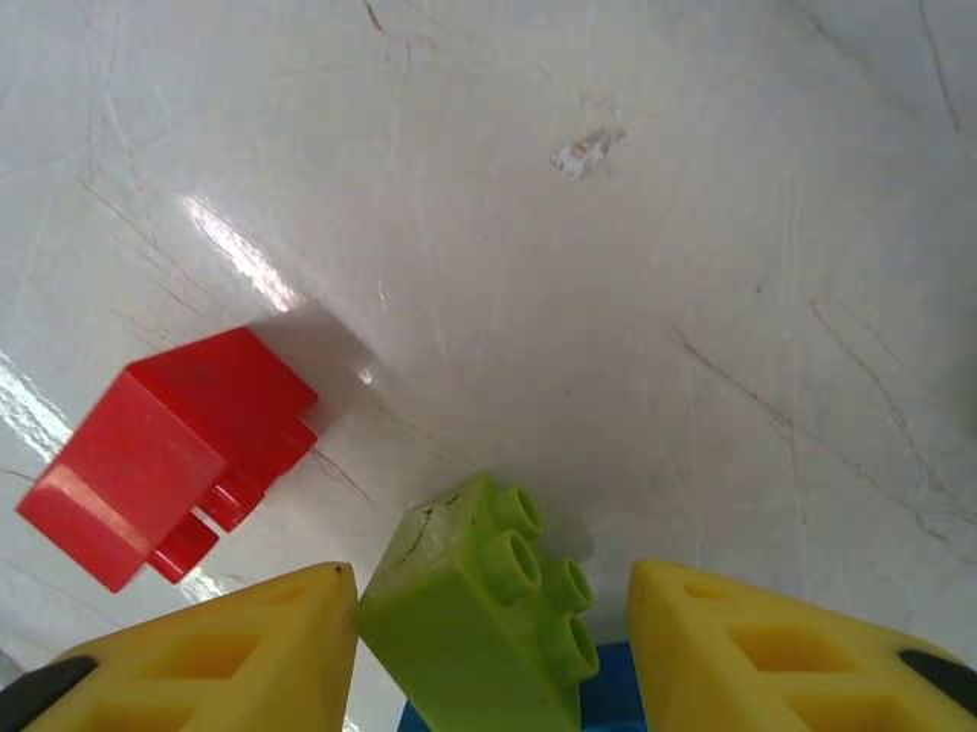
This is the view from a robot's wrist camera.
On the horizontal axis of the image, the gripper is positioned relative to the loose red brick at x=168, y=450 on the right.
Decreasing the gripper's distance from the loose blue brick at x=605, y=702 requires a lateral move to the right.
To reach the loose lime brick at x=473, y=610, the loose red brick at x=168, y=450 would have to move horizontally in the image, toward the right.
